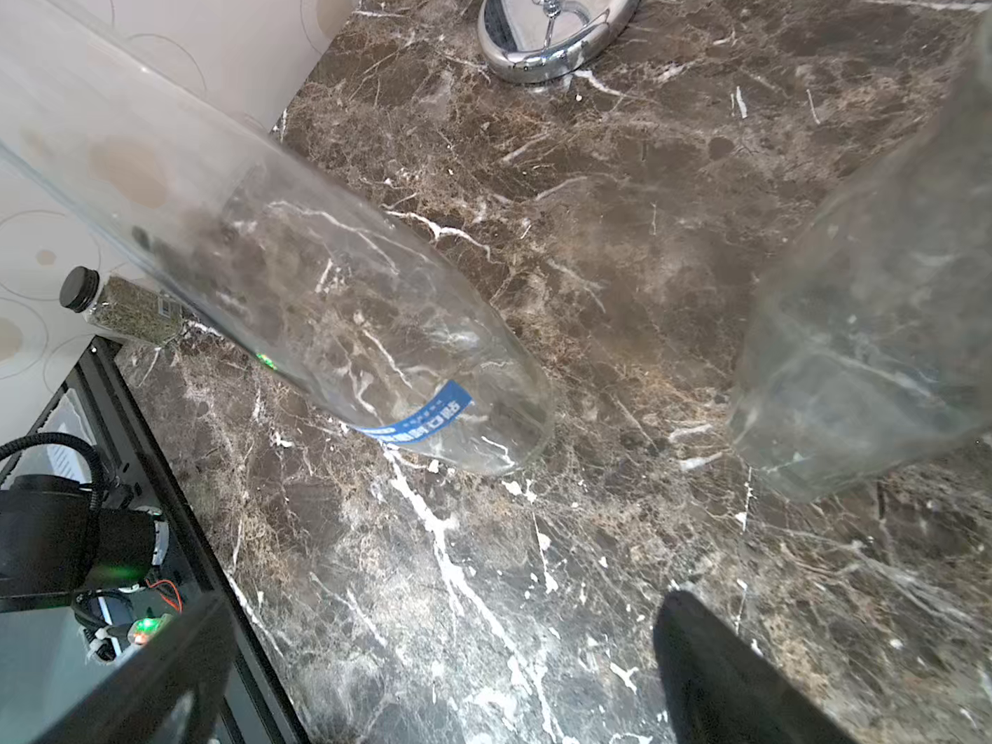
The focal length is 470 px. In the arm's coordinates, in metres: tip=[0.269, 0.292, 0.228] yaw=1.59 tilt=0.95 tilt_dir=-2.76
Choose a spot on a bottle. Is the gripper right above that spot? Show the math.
Bottle: at (933, 307)
Where the gripper would land: (611, 583)
Error right in the picture ≈ 0.094 m
Error up in the picture ≈ 0.051 m
Picture right, in the arm's axes = (cos(yaw), sin(yaw)) = (cos(1.59), sin(1.59)) = (-0.019, 1.000)
Picture up, in the arm's axes = (-sin(yaw), cos(yaw)) = (-1.000, -0.019)
Move = error right × picture right + error up × picture up = 0.094 × (-0.019, 1.000) + 0.051 × (-1.000, -0.019) = (-0.053, 0.093) m
New position = tip + move = (0.269, 0.292) + (-0.053, 0.093) = (0.216, 0.385) m
Length of the move = √((-0.053)² + 0.093²) = 0.107 m
Lined up (within 0.02 m)? 0.107 ≥ 0.02, so no
